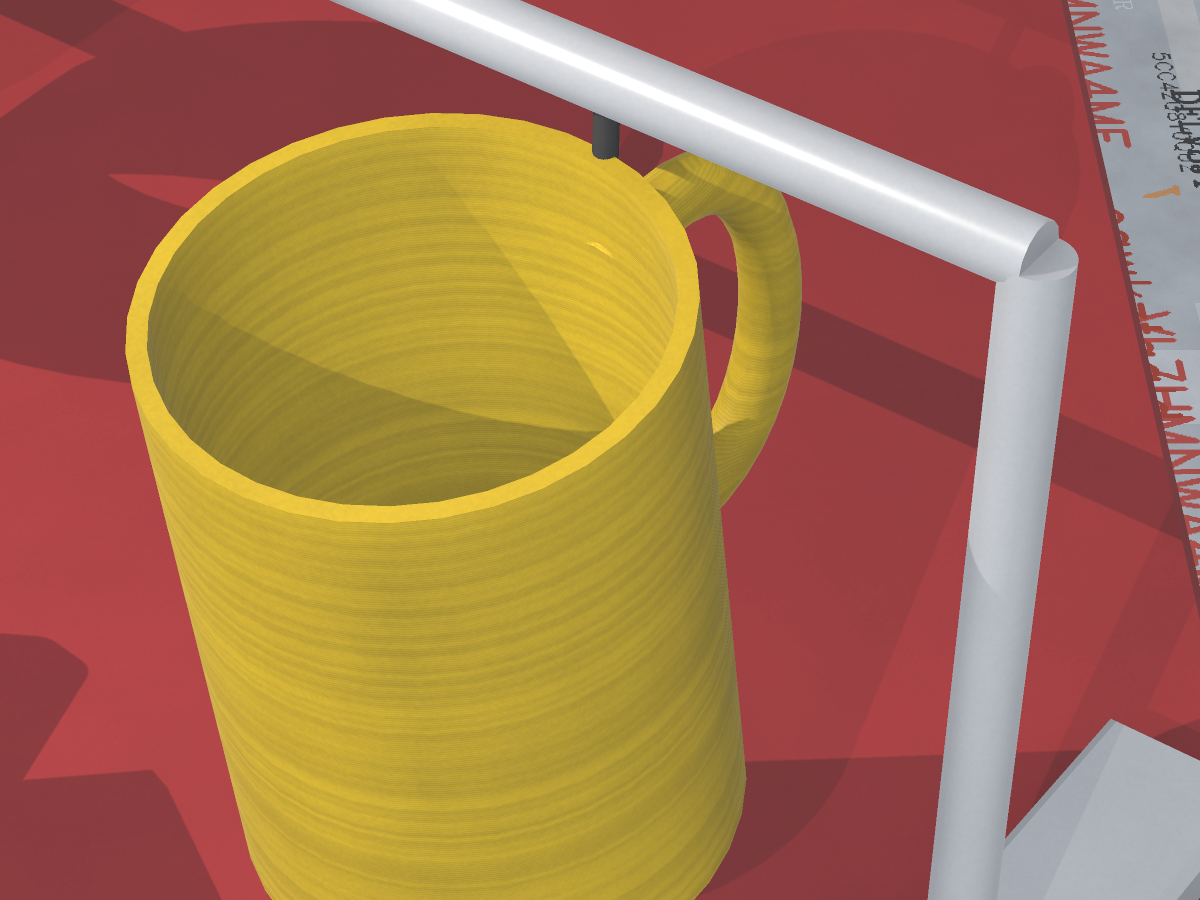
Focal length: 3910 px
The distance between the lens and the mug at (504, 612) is 21 inches.
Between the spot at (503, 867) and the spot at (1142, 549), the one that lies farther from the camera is the spot at (1142, 549).
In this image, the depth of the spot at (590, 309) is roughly 23 inches.
